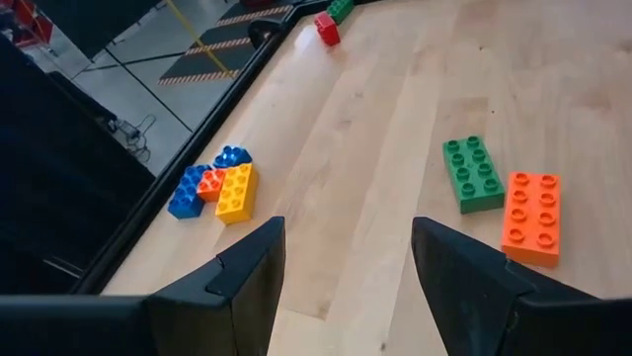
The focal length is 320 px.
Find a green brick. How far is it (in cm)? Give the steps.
Location: (474, 173)
Endpoints: (452, 180), (494, 168)
Size in the image = √((494 - 452)² + (180 - 168)²) = 44 px
True size ≈ 3.2 cm
Depth = focal length × true size / size in the image = 320 × 3.2 / 44 = 23.3 cm
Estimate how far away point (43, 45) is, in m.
3.583
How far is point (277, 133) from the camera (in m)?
0.406
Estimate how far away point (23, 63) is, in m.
1.095
